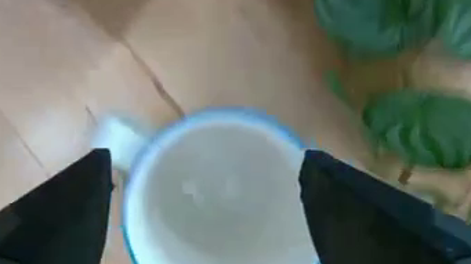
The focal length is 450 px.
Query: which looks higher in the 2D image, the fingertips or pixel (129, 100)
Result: Pixel (129, 100)
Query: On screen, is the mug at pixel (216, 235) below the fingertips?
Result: Yes
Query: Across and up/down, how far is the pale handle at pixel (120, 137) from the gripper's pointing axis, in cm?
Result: Left by 4.8 cm, down by 7.1 cm
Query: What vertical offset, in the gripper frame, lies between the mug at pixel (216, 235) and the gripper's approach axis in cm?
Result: Down by 6.9 cm
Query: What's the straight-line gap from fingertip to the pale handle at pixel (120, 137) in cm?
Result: Approx. 19.1 cm
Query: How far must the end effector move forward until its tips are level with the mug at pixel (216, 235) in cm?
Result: Approx. 6.7 cm
